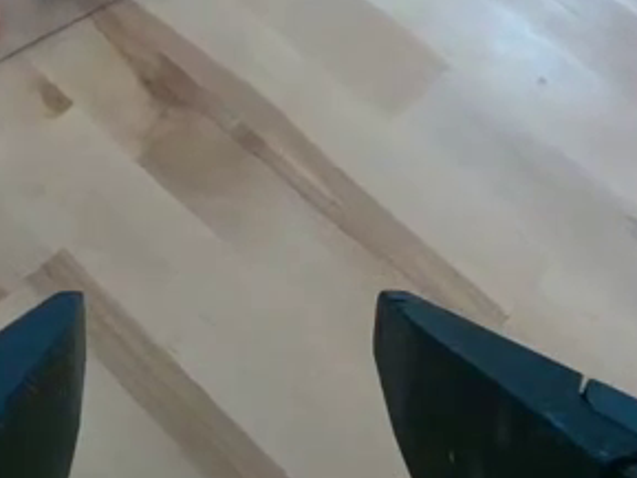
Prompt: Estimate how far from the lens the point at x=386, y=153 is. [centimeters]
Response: The depth is 29.9cm.

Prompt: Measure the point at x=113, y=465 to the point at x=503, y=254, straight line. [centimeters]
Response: My estimate is 16.5cm.

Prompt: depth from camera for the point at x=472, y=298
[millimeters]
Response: About 283mm from the camera.

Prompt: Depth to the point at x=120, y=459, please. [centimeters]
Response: About 23.1cm from the camera.

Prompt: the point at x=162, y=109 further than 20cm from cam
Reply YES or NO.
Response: YES

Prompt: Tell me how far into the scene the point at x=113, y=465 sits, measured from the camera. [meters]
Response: Somewhere near 0.229m.

